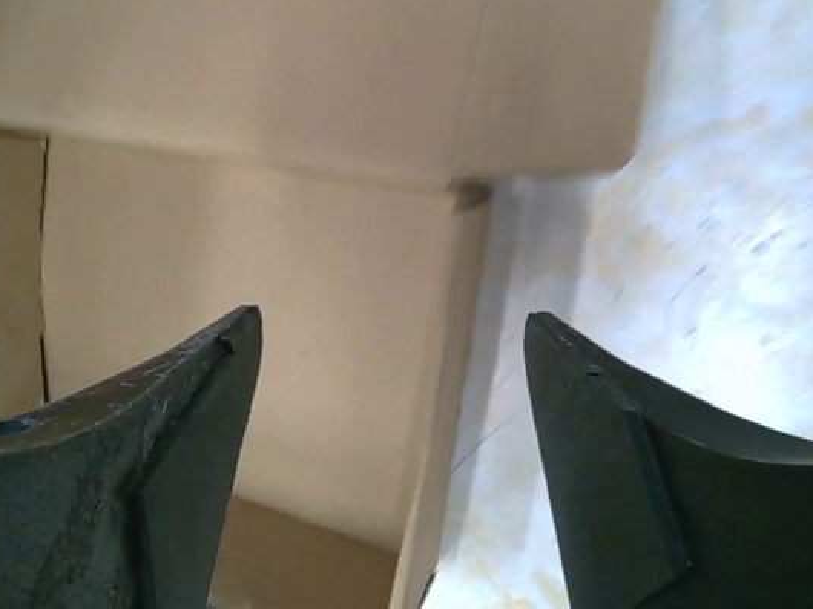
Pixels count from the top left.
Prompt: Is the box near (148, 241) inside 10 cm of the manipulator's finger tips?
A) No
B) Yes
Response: A) No

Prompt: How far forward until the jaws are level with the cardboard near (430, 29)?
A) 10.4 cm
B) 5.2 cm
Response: A) 10.4 cm

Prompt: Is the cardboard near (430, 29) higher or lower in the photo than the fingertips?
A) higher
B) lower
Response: A) higher

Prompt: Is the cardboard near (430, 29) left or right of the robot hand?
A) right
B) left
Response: A) right

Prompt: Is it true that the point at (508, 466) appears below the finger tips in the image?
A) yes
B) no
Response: A) yes

